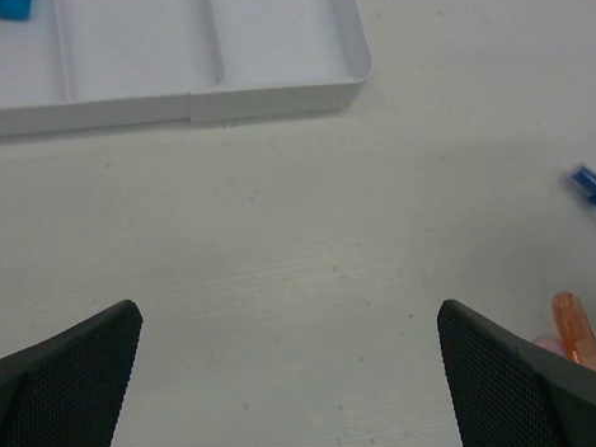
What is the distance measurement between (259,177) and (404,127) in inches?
5.03

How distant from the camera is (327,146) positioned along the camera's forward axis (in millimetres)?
386

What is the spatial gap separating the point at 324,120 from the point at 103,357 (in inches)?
11.86

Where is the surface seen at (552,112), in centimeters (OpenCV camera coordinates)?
(22.6, -9.9, 43.8)

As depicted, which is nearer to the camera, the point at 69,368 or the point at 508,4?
the point at 69,368

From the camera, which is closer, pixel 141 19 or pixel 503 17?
pixel 141 19

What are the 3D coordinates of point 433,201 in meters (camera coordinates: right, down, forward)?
(0.108, -0.017, 0.391)

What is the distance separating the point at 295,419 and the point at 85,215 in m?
0.197

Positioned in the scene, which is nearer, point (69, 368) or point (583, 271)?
point (69, 368)

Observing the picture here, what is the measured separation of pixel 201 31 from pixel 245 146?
0.097 m

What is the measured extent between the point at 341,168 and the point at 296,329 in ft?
0.419

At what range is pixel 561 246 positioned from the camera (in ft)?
1.322

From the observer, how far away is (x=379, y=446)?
0.332m

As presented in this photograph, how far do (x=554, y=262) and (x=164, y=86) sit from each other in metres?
0.336

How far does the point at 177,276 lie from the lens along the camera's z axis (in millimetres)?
338

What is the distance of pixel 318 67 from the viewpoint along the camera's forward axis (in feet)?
1.309

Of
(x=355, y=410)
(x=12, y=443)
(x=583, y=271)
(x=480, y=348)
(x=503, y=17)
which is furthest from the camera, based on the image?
(x=503, y=17)

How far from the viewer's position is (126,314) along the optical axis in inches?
5.30

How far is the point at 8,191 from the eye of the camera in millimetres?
332

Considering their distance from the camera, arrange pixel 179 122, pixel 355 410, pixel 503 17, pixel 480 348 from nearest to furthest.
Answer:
1. pixel 480 348
2. pixel 355 410
3. pixel 179 122
4. pixel 503 17

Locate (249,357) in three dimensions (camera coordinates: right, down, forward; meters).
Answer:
(-0.033, 0.091, 0.332)

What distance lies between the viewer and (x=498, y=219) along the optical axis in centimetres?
39.8

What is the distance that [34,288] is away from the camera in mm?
318
